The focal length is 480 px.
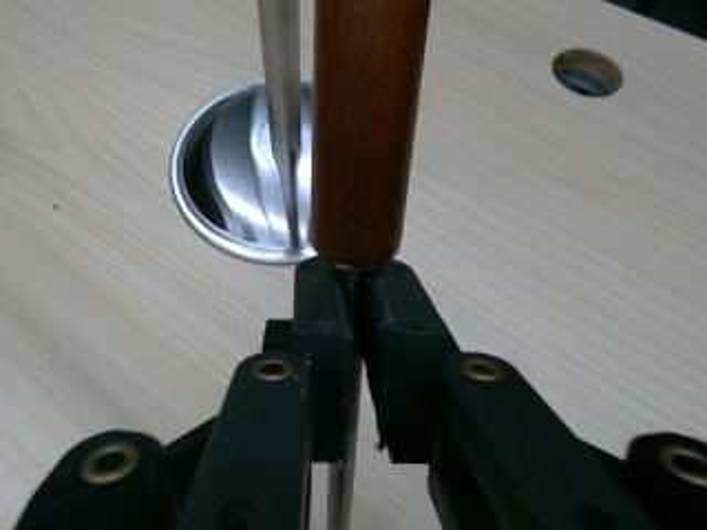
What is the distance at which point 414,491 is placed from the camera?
227 millimetres

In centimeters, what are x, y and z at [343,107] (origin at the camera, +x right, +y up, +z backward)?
(-0.2, 2.6, -8.0)

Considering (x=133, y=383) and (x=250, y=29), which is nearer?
(x=133, y=383)

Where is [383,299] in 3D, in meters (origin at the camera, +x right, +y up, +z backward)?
(0.005, -0.006, -0.088)

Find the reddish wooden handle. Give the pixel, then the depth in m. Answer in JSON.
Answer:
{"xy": [370, 122], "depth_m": 0.080}

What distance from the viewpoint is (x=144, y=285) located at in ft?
0.854

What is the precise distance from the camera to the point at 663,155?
331mm

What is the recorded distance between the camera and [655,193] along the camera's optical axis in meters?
0.316

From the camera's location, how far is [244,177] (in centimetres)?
29.3

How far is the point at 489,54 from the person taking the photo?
363 mm

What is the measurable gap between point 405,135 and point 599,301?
237 mm

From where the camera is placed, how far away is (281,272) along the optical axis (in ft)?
0.890

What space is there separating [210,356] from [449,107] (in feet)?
0.750

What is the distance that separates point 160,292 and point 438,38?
27.5 cm

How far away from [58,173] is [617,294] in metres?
0.343

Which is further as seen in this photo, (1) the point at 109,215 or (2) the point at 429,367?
(1) the point at 109,215

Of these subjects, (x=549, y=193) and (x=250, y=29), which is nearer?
(x=549, y=193)

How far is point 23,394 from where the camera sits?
0.751 feet
